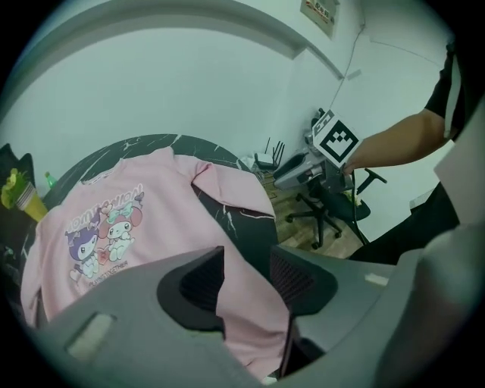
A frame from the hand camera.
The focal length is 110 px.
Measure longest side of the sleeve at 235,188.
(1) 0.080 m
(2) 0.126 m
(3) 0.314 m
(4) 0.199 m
4
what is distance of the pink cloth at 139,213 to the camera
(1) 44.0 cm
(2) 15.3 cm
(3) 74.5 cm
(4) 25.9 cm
2
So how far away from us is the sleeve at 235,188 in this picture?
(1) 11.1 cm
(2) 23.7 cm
2
